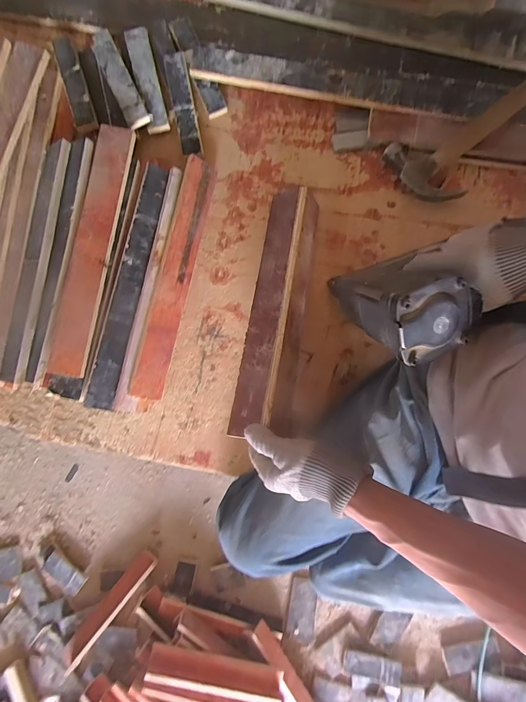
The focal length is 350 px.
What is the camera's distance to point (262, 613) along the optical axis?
3.533 feet

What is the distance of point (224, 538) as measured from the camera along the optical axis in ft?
1.649

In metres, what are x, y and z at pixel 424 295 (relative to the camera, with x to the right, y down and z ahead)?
(0.147, -0.050, 0.318)

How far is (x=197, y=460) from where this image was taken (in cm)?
53.3

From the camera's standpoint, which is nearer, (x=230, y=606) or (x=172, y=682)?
(x=172, y=682)

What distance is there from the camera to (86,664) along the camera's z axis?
42.76 inches

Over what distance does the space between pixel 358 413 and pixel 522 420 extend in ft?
0.582

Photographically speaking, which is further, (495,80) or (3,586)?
(3,586)

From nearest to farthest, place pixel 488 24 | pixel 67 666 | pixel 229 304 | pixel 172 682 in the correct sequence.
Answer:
pixel 229 304
pixel 488 24
pixel 172 682
pixel 67 666

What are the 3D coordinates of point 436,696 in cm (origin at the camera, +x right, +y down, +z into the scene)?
(51.9, 103.5, 104.4)

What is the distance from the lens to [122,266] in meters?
0.503

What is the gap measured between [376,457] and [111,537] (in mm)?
1059

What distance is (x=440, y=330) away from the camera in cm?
32.9

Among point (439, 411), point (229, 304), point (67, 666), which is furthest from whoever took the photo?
point (67, 666)

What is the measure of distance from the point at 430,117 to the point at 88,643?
157.0 centimetres

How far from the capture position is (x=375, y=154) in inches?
22.72

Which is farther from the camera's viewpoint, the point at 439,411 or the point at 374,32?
the point at 374,32

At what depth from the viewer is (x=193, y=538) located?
1134mm

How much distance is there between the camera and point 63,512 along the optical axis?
1.126m

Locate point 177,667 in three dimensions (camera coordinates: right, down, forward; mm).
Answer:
(-235, 868, 956)

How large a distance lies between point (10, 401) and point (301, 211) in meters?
0.530

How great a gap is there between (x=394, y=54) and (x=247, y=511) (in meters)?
0.763

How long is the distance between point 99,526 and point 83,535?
0.184ft
